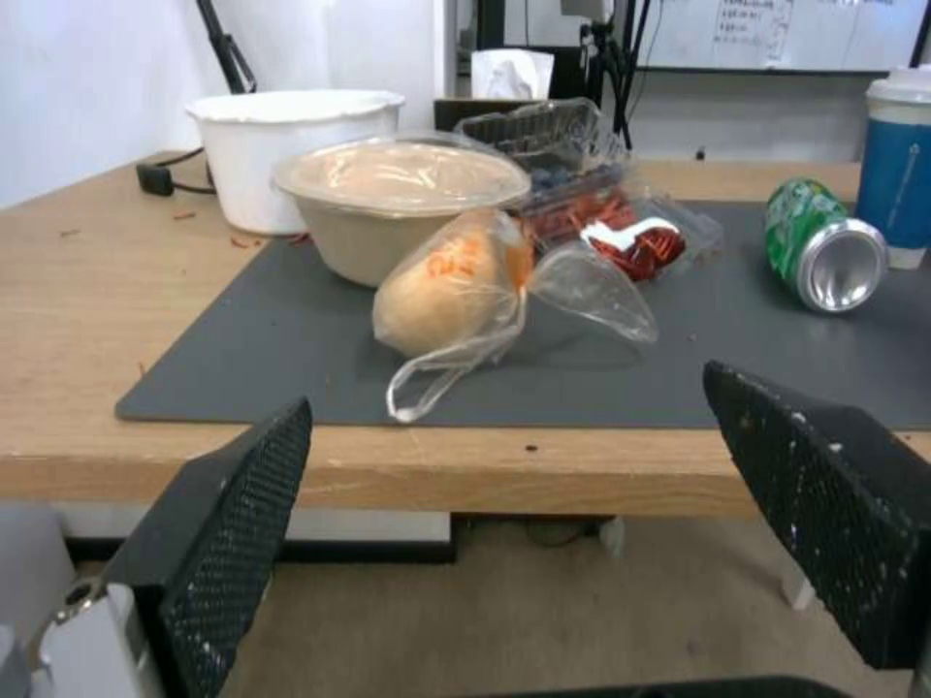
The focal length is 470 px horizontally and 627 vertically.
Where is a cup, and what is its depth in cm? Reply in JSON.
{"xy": [893, 202], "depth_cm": 41.7}
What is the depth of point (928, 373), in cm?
29.4
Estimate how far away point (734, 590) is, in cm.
113.2
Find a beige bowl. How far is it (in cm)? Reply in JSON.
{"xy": [376, 211], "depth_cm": 31.8}
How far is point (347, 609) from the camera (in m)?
1.095
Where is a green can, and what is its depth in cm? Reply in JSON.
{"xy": [825, 253], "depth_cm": 34.6}
